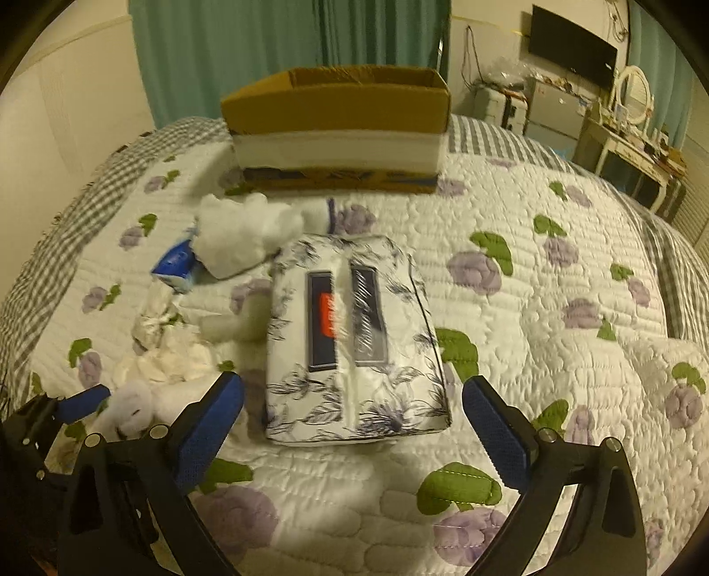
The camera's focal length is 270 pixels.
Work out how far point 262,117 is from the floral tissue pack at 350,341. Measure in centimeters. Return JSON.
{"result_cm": 22.2}

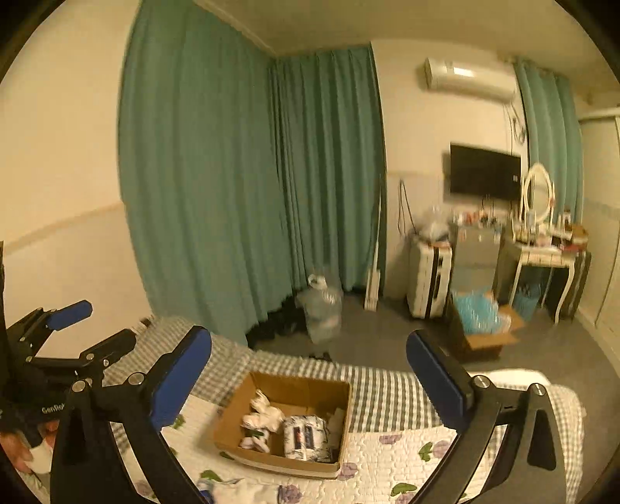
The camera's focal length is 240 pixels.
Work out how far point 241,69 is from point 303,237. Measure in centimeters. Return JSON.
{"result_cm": 159.2}

